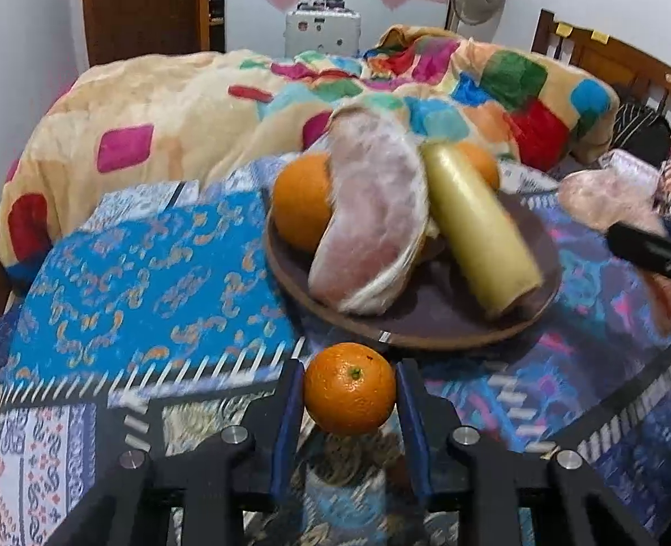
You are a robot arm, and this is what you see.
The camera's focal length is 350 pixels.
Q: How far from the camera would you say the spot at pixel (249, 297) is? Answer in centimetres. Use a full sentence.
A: The spot at pixel (249, 297) is at a depth of 19.6 cm.
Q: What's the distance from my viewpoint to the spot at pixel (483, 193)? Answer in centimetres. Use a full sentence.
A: The camera is separated from the spot at pixel (483, 193) by 17.4 cm.
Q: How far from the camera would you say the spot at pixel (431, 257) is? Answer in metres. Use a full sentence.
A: The distance from the camera to the spot at pixel (431, 257) is 0.207 m.
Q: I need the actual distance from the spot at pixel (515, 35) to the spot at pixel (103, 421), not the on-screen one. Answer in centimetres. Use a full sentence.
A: The 3D distance between the spot at pixel (515, 35) and the spot at pixel (103, 421) comes to 208.2 cm.
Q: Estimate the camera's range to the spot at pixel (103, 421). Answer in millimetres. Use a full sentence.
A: Relative to the camera, the spot at pixel (103, 421) sits at a depth of 132 mm.
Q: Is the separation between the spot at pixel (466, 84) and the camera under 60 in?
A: Yes.
